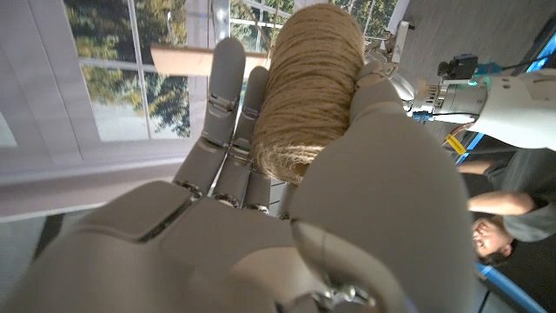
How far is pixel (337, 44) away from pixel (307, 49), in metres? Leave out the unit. 0.015
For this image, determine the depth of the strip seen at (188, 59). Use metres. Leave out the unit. 0.239
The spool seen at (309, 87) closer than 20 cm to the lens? Yes.
